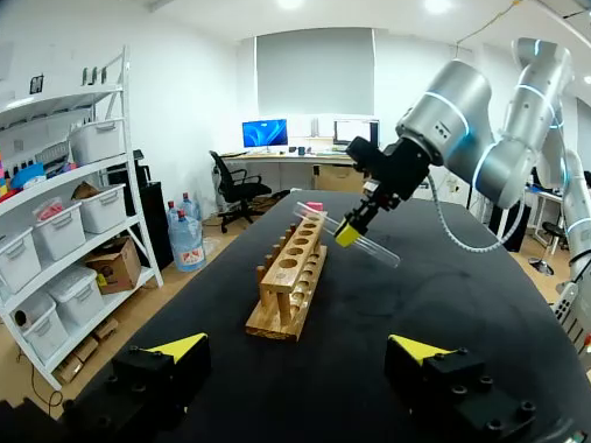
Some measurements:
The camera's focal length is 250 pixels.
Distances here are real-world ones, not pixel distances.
Input: what is distance between the spot at [372, 60] and the spot at [389, 224]
Tell me briefly.
Output: It comes to 8.8 feet.
Input: Does the spot at [209, 50] lie beyond 5.5 feet of the camera? Write 1 for yes and 0 for no.
Output: 1
Input: need distance the spot at [209, 50] to the spot at [381, 95]
Tell me briefly.
Output: It's about 6.9 feet.
Input: Does the spot at [372, 60] lie beyond 16 feet of the camera? Write 1 for yes and 0 for no.
Output: 0
